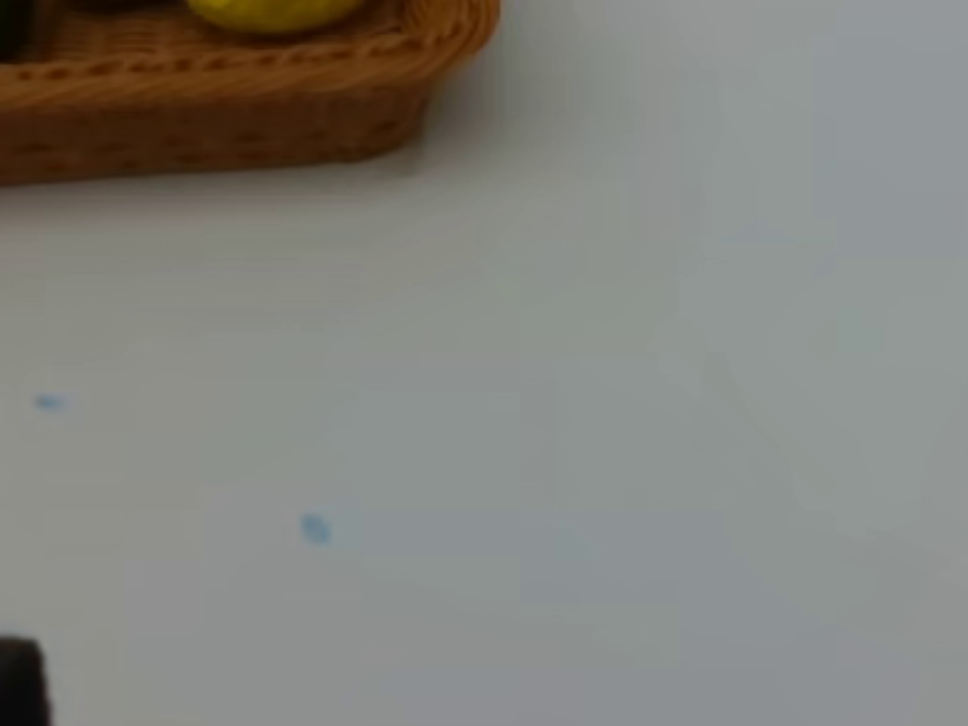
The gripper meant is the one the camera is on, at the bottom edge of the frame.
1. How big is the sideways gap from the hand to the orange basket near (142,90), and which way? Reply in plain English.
12.3 cm left.
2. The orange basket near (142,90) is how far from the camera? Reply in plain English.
Roughly 47.9 cm.
